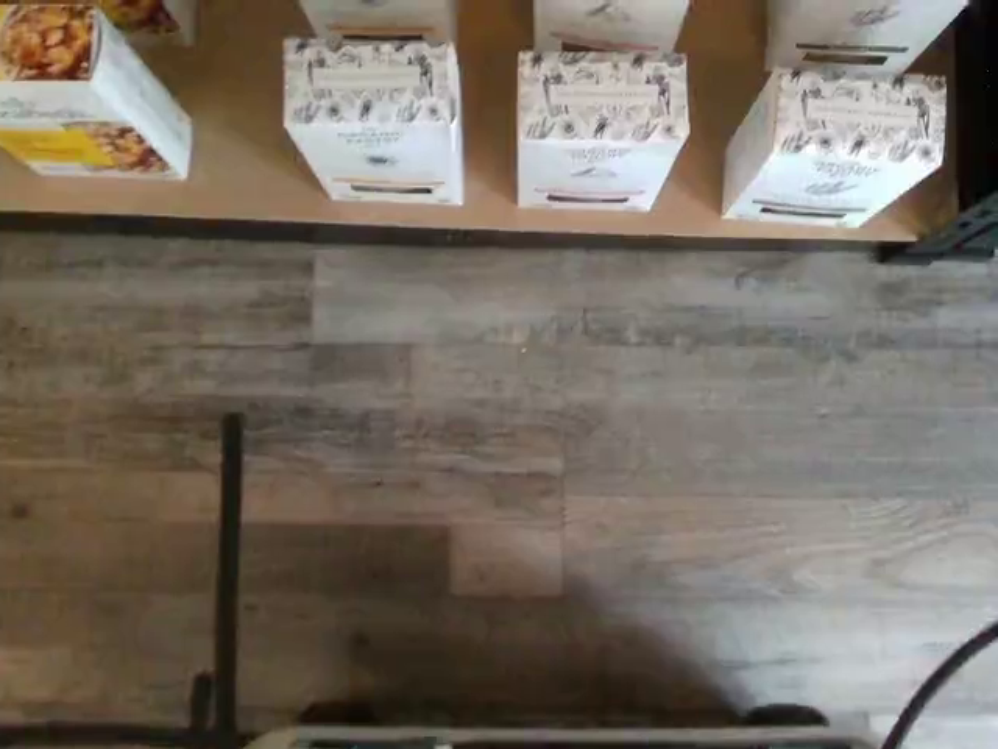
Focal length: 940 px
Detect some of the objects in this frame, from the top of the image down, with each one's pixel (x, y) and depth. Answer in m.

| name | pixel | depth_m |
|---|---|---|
| white yellow food box | [77, 100] | 0.693 |
| white patterned box | [371, 122] | 0.672 |
| white patterned box | [607, 131] | 0.671 |
| white patterned box | [816, 147] | 0.665 |

